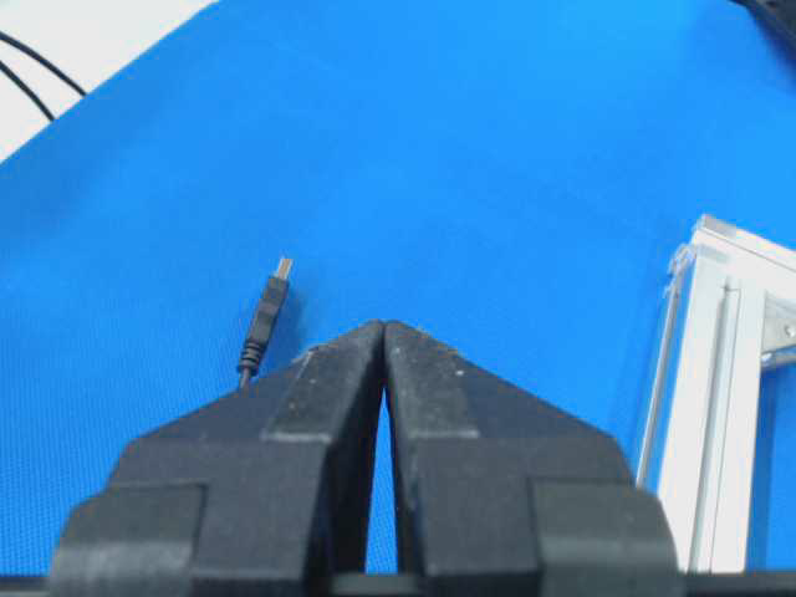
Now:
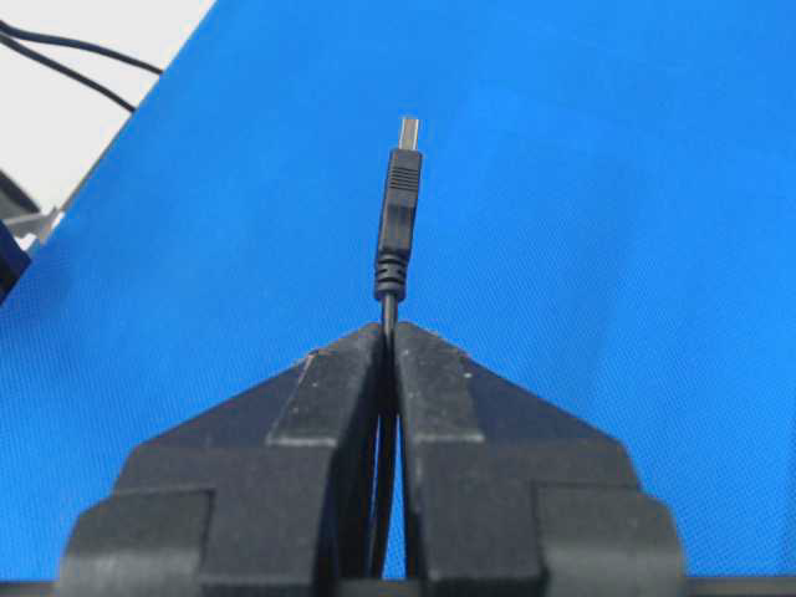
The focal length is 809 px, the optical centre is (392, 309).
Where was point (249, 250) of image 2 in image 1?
[156, 250]
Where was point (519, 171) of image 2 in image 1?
[403, 231]
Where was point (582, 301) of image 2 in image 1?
[440, 338]
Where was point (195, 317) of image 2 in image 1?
[95, 295]
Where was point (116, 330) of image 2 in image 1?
[18, 292]
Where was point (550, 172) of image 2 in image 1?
[429, 237]
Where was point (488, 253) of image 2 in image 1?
[366, 288]
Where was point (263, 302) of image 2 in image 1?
[159, 293]
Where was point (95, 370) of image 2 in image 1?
out of view
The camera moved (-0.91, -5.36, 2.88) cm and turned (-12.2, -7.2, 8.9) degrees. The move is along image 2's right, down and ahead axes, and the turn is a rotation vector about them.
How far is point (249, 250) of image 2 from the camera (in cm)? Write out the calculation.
Same point in image 1: (156, 250)
Lens distortion: small
Corrected for the turn = (156, 250) rotated by (12.2, 7.2, -8.9) degrees = (237, 107)
Disparity in y = 107 − 250 = -143 px
Pixels from centre = 107 − 309 = -202 px
Depth = (focal length × move down − pixels from centre × move ahead) / disparity = (809 × (-5.36) − (-202) × 2.88) / (-143) = (-4336.24 − (-581.76)) / (-143) = -3754.48 / (-143) = 26.3 cm
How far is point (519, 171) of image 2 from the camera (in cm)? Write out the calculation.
Same point in image 1: (403, 231)
Lens distortion: small
Corrected for the turn = (403, 231) rotated by (12.2, 7.2, -8.9) degrees = (481, 41)
Disparity in y = 41 − 171 = -130 px
Pixels from centre = 41 − 309 = -268 px
Depth = (focal length × move down − pixels from centre × move ahead) / disparity = (809 × (-5.36) − (-268) × 2.88) / (-130) = (-4336.24 − (-771.84)) / (-130) = -3564.4 / (-130) = 27.4 cm
